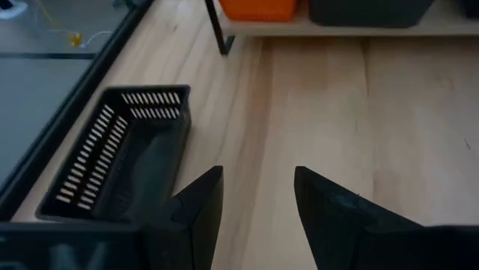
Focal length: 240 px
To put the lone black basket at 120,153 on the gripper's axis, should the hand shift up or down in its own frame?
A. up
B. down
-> B
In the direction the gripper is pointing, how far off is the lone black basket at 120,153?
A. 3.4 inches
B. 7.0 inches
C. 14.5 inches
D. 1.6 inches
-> B
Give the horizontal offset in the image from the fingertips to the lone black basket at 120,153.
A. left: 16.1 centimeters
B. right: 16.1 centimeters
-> A
